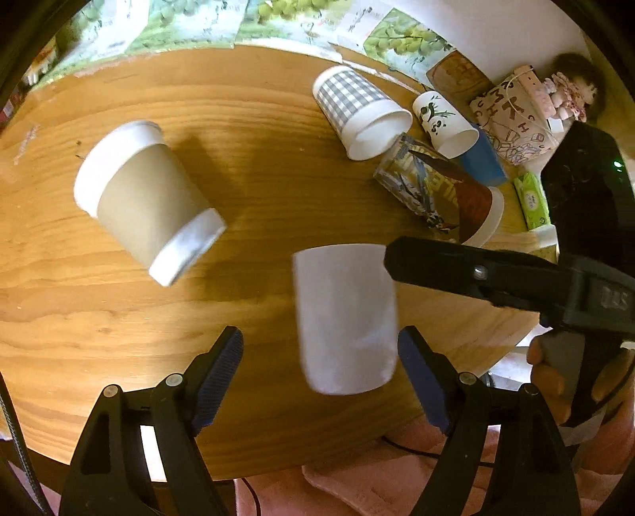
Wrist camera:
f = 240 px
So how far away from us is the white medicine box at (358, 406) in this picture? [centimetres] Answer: Not in this picture.
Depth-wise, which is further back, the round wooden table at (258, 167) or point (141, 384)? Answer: The round wooden table at (258, 167).
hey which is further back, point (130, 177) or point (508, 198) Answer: Point (508, 198).
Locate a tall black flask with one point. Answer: No tall black flask in this image.
